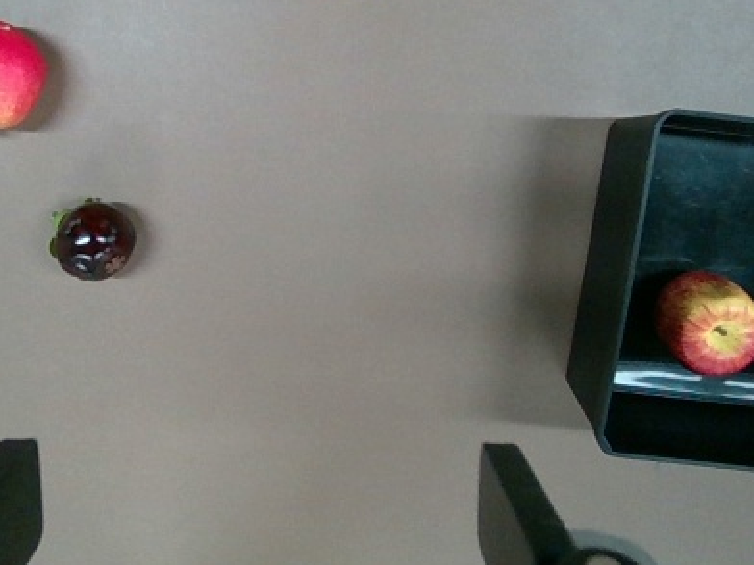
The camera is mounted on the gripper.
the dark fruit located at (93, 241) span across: 2.2 in
